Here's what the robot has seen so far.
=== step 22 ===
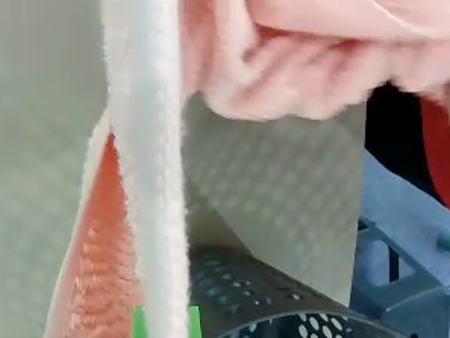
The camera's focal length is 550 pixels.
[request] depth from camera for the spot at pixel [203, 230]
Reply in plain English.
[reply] The depth of the spot at pixel [203, 230] is 52.5 cm.
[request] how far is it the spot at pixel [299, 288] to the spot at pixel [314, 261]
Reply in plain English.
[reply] The spot at pixel [314, 261] lies at a distance from the spot at pixel [299, 288] of about 18.9 cm.
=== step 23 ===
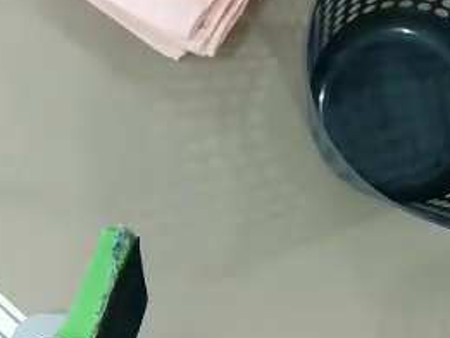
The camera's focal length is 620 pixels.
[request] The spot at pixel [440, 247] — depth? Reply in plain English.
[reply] The range from the camera to the spot at pixel [440, 247] is 62.5 cm.
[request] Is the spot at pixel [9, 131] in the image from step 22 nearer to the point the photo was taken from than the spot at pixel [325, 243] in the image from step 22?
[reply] Yes
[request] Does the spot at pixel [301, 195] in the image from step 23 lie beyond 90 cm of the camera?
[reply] No
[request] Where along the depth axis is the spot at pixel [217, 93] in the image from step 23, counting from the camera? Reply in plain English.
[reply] The spot at pixel [217, 93] in the image from step 23 lies at roughly 63.8 cm from the camera.
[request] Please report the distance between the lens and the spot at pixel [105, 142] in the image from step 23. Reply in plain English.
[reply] Looking through the camera, the spot at pixel [105, 142] in the image from step 23 is about 63.6 cm away.
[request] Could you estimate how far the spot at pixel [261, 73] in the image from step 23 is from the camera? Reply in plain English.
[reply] The photo places the spot at pixel [261, 73] in the image from step 23 at a depth of 64.0 cm.
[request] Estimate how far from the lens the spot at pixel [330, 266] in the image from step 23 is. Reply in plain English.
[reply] The z-distance from the camera to the spot at pixel [330, 266] in the image from step 23 is 62.5 cm.
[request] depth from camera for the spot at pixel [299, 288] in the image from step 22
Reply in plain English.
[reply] The camera's distance to the spot at pixel [299, 288] in the image from step 22 comes out to 39.9 cm.
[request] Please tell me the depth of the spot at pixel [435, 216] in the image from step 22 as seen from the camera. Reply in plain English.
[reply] The photo places the spot at pixel [435, 216] in the image from step 22 at a depth of 186.4 cm.
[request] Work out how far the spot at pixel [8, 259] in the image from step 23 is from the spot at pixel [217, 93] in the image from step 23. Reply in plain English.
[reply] A straight line from the spot at pixel [8, 259] in the image from step 23 to the spot at pixel [217, 93] in the image from step 23 would be 28.3 cm long.
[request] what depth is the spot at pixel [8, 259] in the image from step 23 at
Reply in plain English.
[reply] The photo places the spot at pixel [8, 259] in the image from step 23 at a depth of 63.0 cm.
